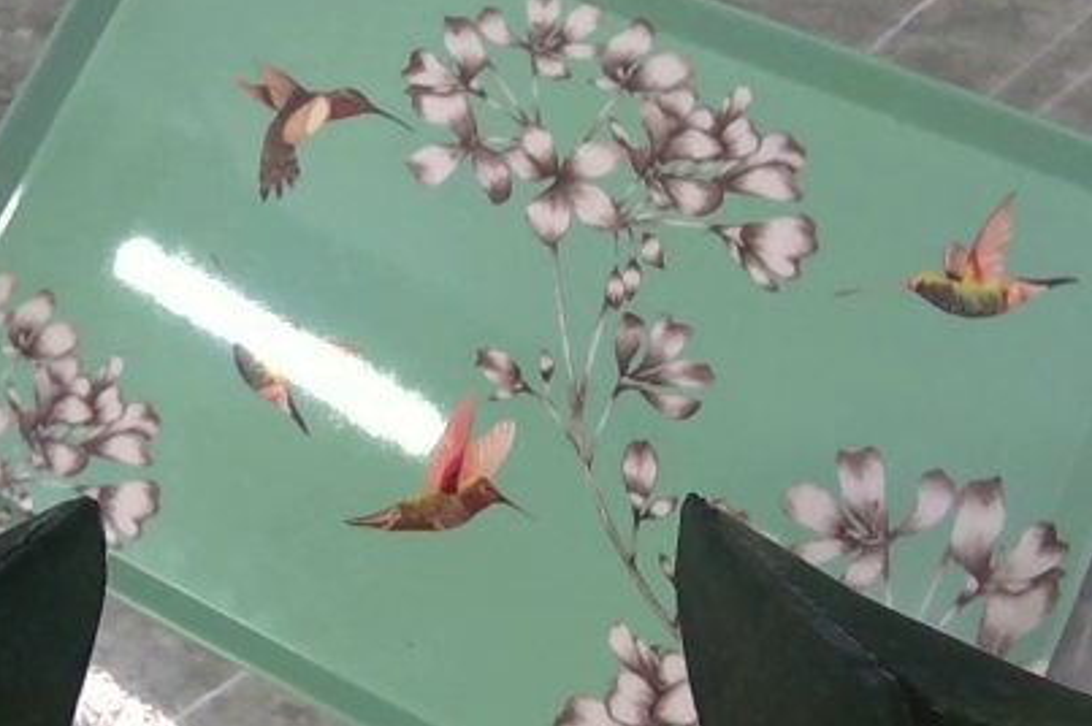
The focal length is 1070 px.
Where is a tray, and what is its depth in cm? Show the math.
Pixel: (494, 266)
Endpoints: (42, 58), (1064, 616)
Apparent size = √((1064 - 42)² + (616 - 58)²) = 1164 px
True size ≈ 44.9 cm
Distance from the camera = focal length × true size / apparent size = 1070 × 44.9 / 1164 = 41.3 cm
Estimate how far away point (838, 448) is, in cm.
38.8
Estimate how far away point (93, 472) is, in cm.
42.8
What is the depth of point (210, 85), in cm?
45.4
